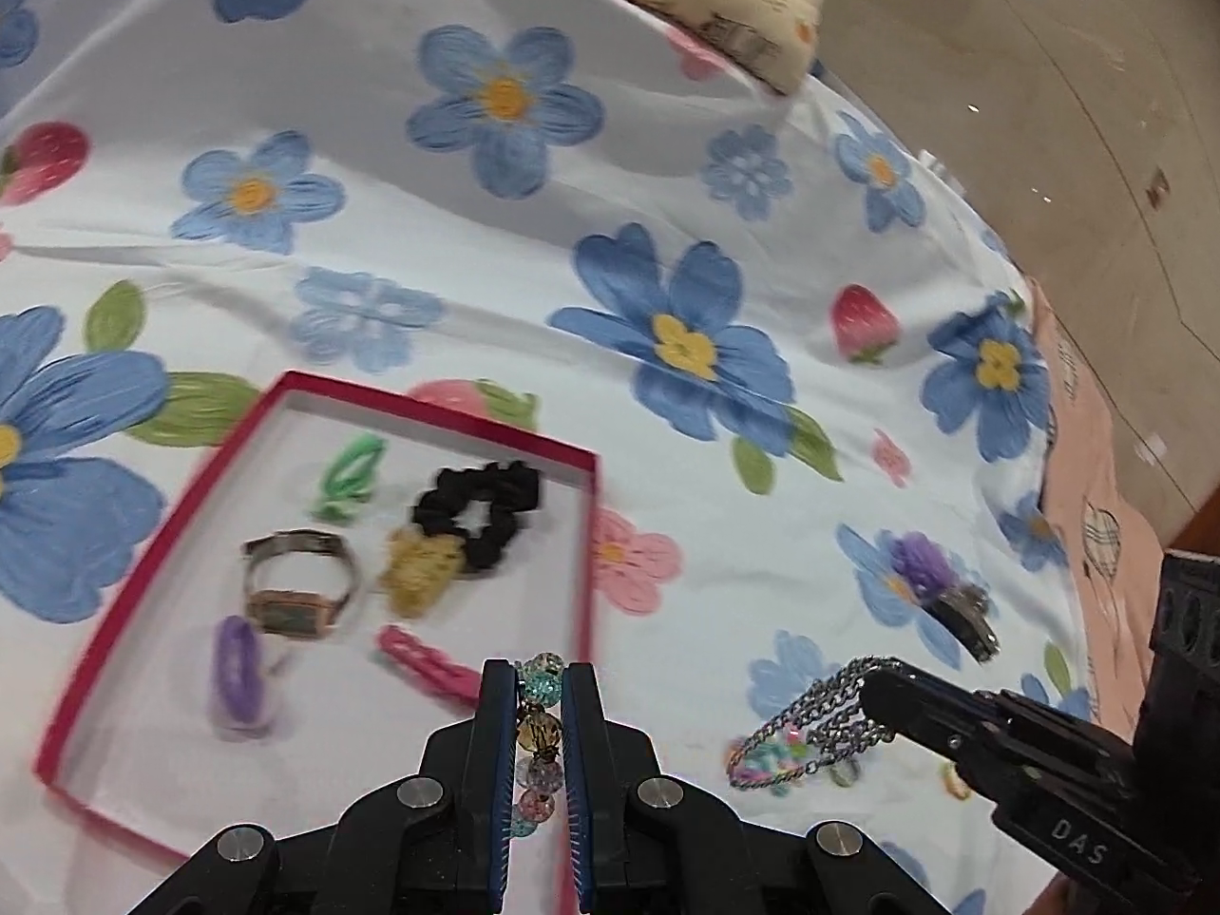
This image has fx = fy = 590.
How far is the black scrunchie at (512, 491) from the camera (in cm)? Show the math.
Physical size ≈ 5.5 cm
Opposite edges: (437, 476), (515, 531)
Size in pixels = √((515 − 437)² + (531 − 476)²) = 95 px
Distance from the camera = focal length × physical size / size in pixels = 590 × 5.5 / 95 = 34.2 cm
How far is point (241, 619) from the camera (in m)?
0.232
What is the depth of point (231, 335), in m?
0.357
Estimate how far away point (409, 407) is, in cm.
36.1
